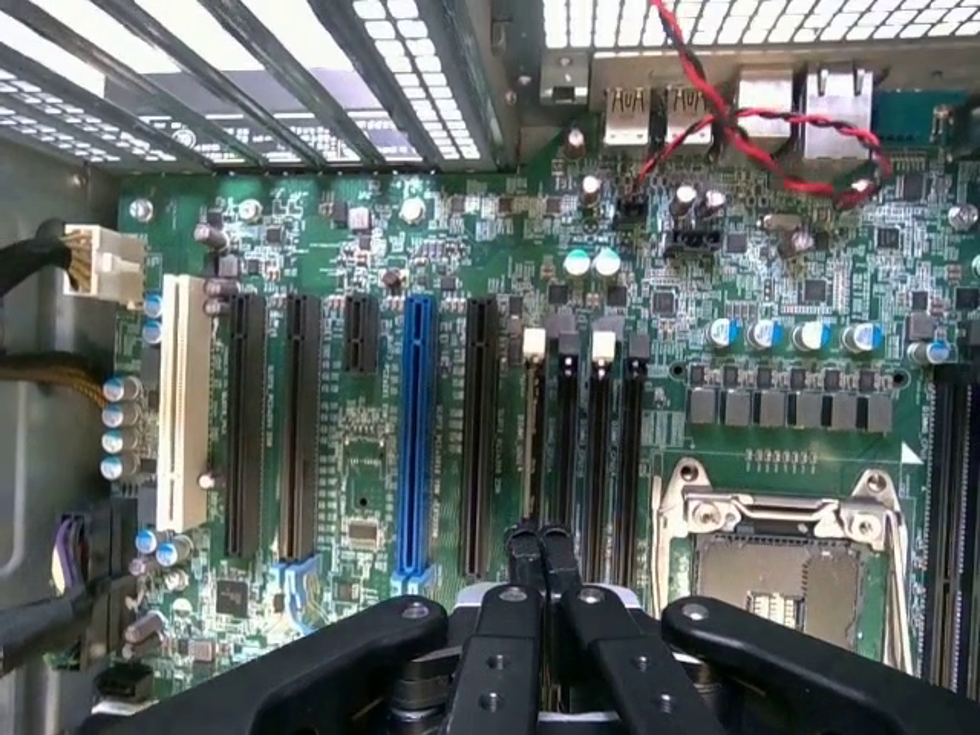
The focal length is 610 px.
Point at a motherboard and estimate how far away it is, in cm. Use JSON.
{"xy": [392, 368], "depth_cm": 20.5}
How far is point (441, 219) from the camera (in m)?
0.20
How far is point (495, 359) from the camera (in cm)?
19.8
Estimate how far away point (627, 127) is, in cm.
17.8
